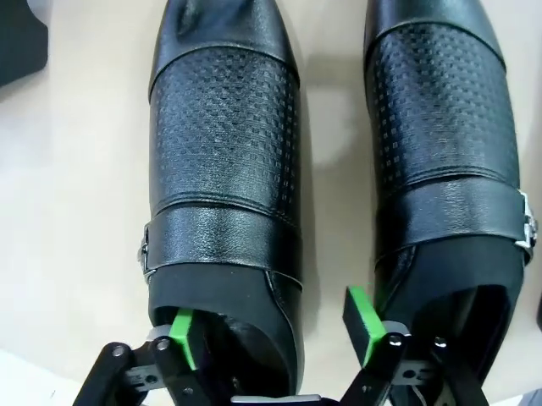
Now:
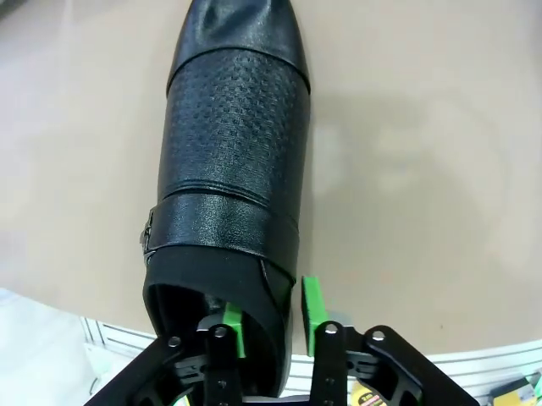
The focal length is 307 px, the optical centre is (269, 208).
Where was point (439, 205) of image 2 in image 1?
hidden
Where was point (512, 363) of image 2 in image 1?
out of view
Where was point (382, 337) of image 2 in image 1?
on the gripper
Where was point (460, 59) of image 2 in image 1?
hidden
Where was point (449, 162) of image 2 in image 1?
hidden
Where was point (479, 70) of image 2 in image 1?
hidden
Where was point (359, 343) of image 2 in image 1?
on the gripper
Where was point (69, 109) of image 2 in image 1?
out of view
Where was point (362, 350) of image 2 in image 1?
on the gripper
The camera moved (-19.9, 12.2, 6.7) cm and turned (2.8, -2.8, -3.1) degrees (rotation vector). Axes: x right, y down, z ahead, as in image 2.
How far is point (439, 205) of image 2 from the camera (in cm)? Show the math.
In image 1: hidden, so can't triangulate
Estimated depth ≈ 17.6 cm
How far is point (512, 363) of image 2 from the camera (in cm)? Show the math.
In image 1: out of view, so can't triangulate
Estimated depth ≈ 32.3 cm
